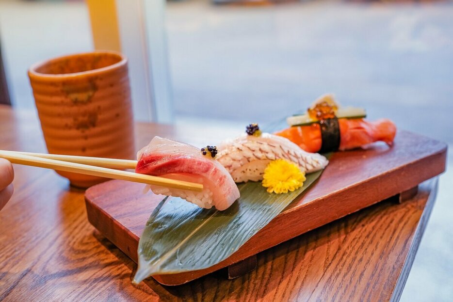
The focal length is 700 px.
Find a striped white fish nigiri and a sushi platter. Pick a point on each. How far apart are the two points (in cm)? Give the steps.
Striped white fish nigiri: at (262, 153), depth ≈ 44.4 cm
Sushi platter: at (299, 216), depth ≈ 42.5 cm
Difference in the image plane ≈ 4.4 cm
Depth difference = 44.4 - 42.5 = 1.9 cm
Straight-line distance = sqrt(difference in the image plane^2 + depth difference^2) = sqrt(4.4^2 + 1.9^2) = 4.8 cm
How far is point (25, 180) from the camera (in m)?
0.548
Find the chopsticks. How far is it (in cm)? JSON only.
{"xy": [85, 160], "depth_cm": 40.7}
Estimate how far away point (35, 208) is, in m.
0.502
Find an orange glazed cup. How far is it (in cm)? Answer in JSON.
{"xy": [85, 107], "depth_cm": 48.0}
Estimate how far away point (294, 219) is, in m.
0.424
